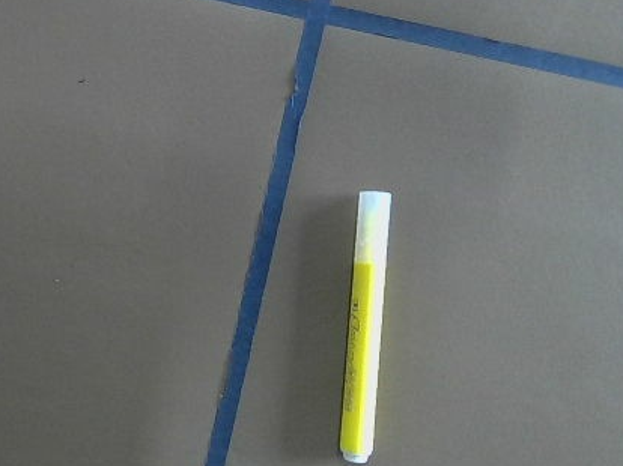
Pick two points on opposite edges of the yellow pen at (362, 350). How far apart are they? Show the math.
Actual size: about 13.4 cm
Edge pixels: (355, 462), (374, 191)
Size in pixels = sqrt((374 - 355)^2 + (462 - 191)^2) = 272 px
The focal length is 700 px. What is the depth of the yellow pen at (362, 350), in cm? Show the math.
Distance = focal length * actual size / size in pixels = 700 * 13.4 / 272 = 34.5 cm
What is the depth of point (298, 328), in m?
0.354
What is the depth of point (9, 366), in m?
0.356
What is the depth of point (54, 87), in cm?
35.8
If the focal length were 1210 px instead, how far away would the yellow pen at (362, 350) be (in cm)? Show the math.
Distance = focal length * actual size / size in pixels = 1210 * 13.4 / 272 = 59.6 cm
